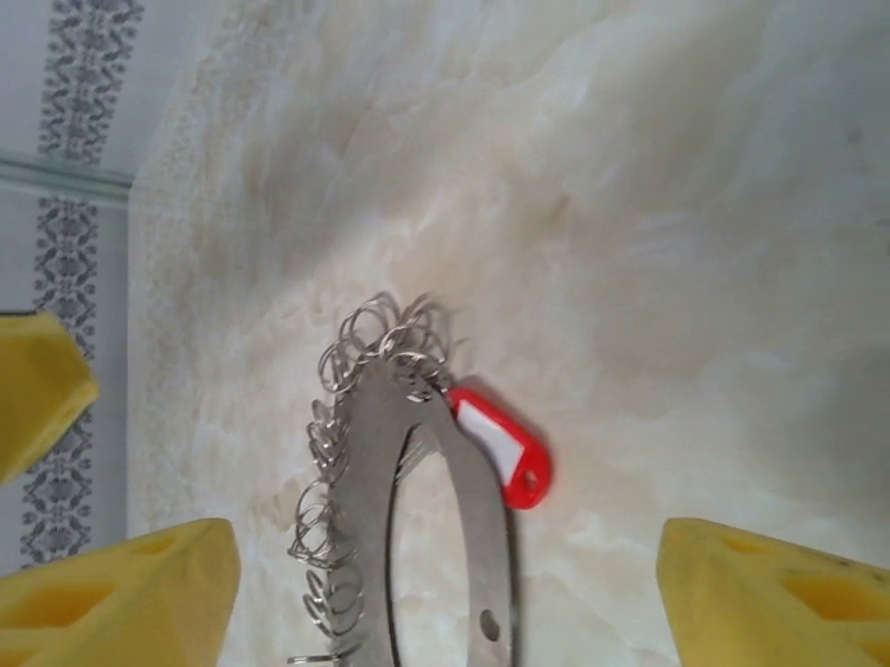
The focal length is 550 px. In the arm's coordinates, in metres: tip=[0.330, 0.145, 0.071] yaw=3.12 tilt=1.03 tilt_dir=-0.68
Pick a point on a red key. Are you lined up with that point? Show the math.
Red key: at (504, 456)
Going straight down, the gripper lands at: (651, 502)
Offset right in the picture ~ -0.048 m
Offset up in the picture ~ 0.007 m
Picture right, in the arm's axes = (cos(yaw), sin(yaw)) = (cos(3.12), sin(3.12)) = (-1.000, 0.022)
Picture up, in the arm's axes = (-sin(yaw), cos(yaw)) = (-0.022, -1.000)
Move = offset right * picture right + offset up * picture up = -0.048 * (-1.000, 0.022) + 0.007 * (-0.022, -1.000) = (0.048, -0.008) m
Goal = tip + move = (0.330, 0.145) + (0.048, -0.008) = (0.378, 0.137) m
Length of the move = sqrt(0.048**2 + (-0.008)**2) = 0.049 m
Lined up (within 0.02 m)? 0.049 >= 0.02, so no
